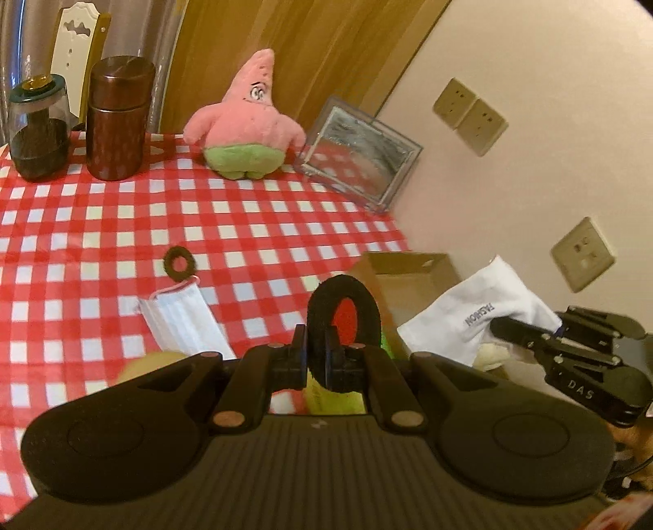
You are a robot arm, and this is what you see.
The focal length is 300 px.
Of the point at (381, 38) and the point at (118, 264), the one sitting further away is the point at (381, 38).
The straight-line distance between the point at (460, 106) and the point at (294, 51) is 13.5 in.
The picture puts the point at (192, 278) at a depth of 15.3 in.
From the look of it, the point at (460, 106) is 19.6 in from the camera.
Of the point at (245, 124) and the point at (535, 298), the one nearer the lens is the point at (535, 298).
The point at (245, 124) lies at a distance from the point at (535, 298) of about 18.4 in.
From where the picture was taken, the point at (294, 51) is about 19.7 in away.
